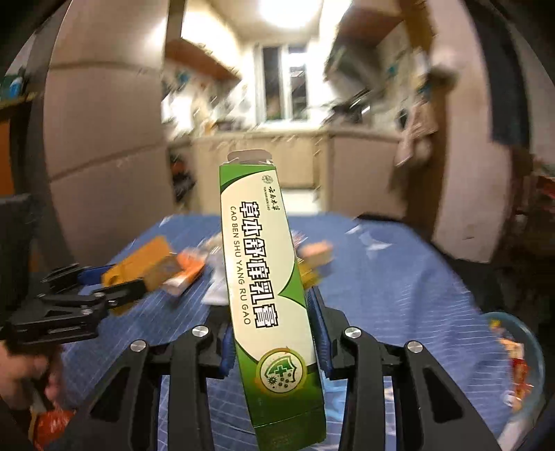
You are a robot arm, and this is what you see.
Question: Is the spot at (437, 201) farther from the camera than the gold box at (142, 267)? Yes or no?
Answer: Yes.

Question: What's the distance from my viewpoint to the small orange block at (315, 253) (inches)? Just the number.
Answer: 14.3

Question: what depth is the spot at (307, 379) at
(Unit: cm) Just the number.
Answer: 8.3

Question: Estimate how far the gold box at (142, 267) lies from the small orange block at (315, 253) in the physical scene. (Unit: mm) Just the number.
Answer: 274

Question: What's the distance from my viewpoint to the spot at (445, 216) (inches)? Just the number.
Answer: 34.5

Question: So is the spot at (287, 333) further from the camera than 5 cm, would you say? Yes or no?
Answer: Yes.

